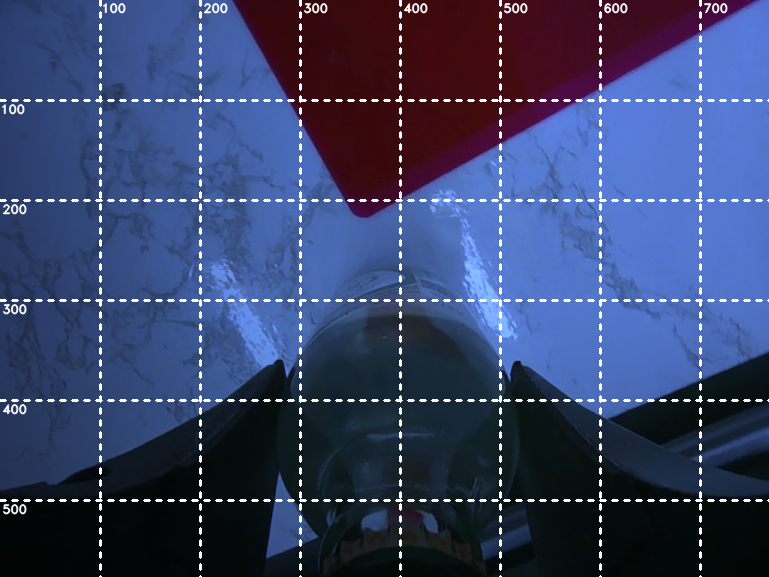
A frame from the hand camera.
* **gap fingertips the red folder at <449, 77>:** 13.3 centimeters.
